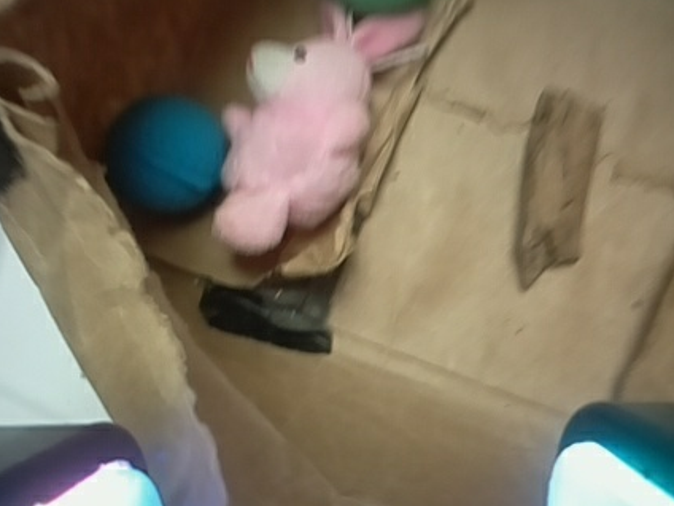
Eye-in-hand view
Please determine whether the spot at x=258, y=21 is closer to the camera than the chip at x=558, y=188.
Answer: no
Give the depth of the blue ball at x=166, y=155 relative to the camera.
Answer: 16.5 centimeters
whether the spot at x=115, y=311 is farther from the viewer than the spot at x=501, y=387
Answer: no
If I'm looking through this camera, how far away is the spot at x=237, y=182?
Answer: 16.5 centimeters
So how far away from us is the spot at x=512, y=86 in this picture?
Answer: 18.5 centimeters
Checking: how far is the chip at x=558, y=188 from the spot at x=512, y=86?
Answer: 4.3 centimeters
